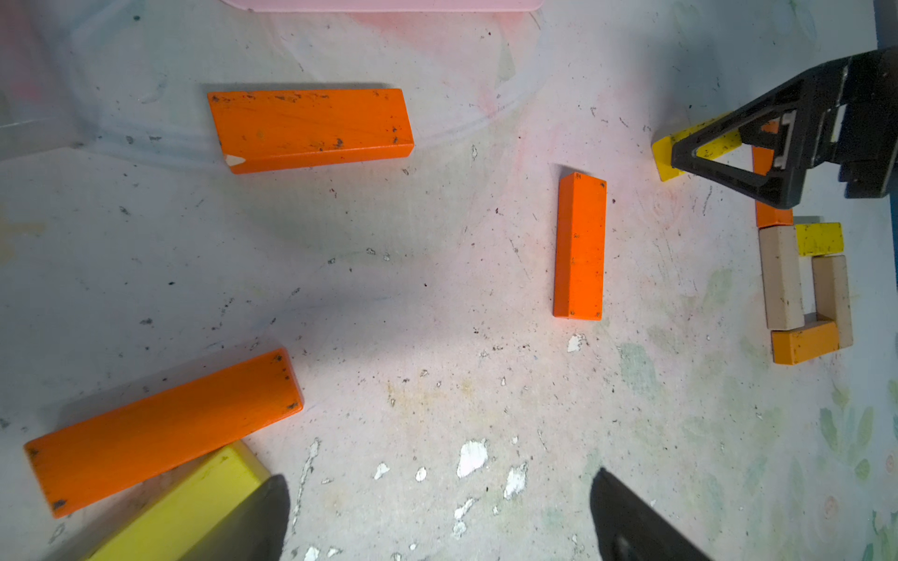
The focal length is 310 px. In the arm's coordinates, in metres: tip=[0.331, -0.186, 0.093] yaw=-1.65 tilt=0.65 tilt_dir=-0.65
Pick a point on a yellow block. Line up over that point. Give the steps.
Yellow block: at (173, 524)
Where the gripper would land: (383, 410)
Error right in the image: about -0.087 m
Error up in the image: about -0.032 m
Image right, in the arm's axes = (cos(yaw), sin(yaw)) = (cos(-1.65), sin(-1.65)) = (-0.079, -0.997)
Image up, in the arm's axes = (-sin(yaw), cos(yaw)) = (0.997, -0.079)
Move = error right * image right + error up * image up = -0.087 * (-0.079, -0.997) + (-0.032) * (0.997, -0.079) = (-0.025, 0.089) m
New position = tip + move = (0.331, -0.186) + (-0.025, 0.089) = (0.306, -0.097) m
Length of the move = sqrt((-0.025)^2 + 0.089^2) = 0.092 m
Lined up before the move (within 0.02 m)? 0.092 >= 0.02, so no
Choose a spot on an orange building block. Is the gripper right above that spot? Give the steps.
Orange building block: at (113, 450)
Where the gripper would land: (383, 410)
Error right in the image: about -0.107 m
Error up in the image: about -0.002 m
Image right, in the arm's axes = (cos(yaw), sin(yaw)) = (cos(-1.65), sin(-1.65)) = (-0.079, -0.997)
Image up, in the arm's axes = (-sin(yaw), cos(yaw)) = (0.997, -0.079)
Move = error right * image right + error up * image up = -0.107 * (-0.079, -0.997) + (-0.002) * (0.997, -0.079) = (0.006, 0.107) m
New position = tip + move = (0.331, -0.186) + (0.006, 0.107) = (0.337, -0.079) m
Length of the move = sqrt(0.006^2 + 0.107^2) = 0.107 m
Lined up (within 0.02 m)? 0.107 >= 0.02, so no
